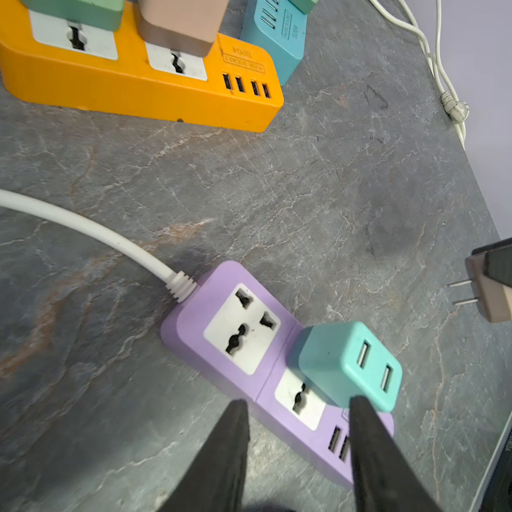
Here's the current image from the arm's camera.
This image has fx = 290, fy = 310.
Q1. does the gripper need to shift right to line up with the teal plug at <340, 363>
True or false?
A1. true

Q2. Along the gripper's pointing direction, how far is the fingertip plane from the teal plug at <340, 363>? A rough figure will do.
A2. approximately 3 centimetres

